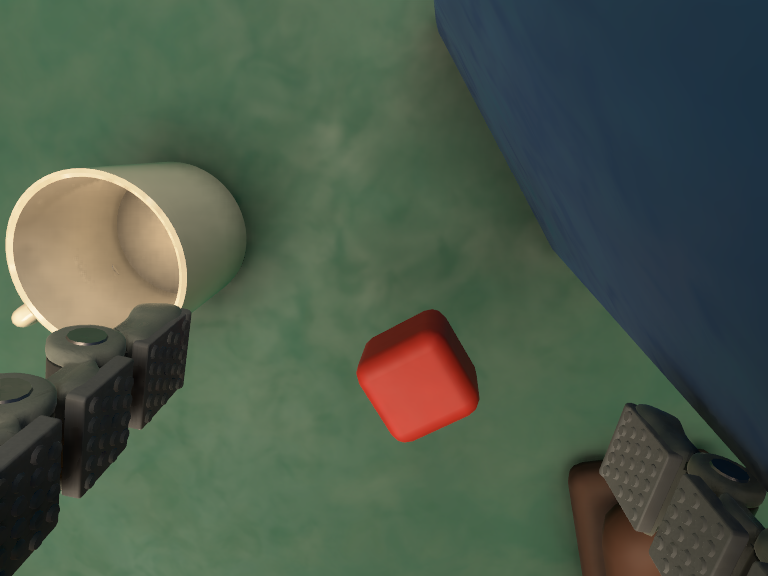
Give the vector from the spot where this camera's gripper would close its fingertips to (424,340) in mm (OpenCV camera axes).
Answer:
(12, -6, 82)

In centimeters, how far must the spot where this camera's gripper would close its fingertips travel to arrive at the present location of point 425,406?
9.1

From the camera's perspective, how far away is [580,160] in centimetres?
12.1

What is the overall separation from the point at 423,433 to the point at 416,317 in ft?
0.17

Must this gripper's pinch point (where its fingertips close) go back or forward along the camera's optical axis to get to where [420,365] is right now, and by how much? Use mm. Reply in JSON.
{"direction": "forward", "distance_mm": 83}

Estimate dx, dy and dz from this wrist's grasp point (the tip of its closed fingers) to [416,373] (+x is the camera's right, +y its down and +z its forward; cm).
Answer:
(0.9, 0.8, 8.4)

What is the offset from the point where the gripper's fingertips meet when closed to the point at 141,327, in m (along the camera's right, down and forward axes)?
(-0.060, -0.019, -0.022)

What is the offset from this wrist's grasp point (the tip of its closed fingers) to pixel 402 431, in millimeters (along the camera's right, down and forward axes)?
(3, 34, 92)

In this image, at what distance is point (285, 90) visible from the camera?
33.5 cm

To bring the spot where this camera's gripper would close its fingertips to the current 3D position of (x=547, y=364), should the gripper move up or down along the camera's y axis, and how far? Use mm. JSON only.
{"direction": "down", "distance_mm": 23}

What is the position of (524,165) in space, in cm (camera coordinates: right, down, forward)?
(6.2, -5.4, 24.1)

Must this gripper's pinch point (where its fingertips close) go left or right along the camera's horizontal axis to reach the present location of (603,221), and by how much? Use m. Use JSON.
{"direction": "right", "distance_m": 0.048}

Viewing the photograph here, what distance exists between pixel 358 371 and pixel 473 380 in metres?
0.05

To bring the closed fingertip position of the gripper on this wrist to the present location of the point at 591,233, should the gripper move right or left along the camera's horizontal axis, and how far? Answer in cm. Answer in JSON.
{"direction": "right", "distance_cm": 5.5}

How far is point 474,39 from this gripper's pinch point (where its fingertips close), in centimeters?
12.0

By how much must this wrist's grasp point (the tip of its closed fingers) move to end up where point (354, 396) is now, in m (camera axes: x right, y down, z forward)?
(-0.026, 0.048, 0.240)

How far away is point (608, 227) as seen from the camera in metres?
0.13

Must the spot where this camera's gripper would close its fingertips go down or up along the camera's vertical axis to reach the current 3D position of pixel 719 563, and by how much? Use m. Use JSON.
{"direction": "down", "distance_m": 0.023}

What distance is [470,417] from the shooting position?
1.253 ft

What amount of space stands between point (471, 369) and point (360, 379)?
0.171ft
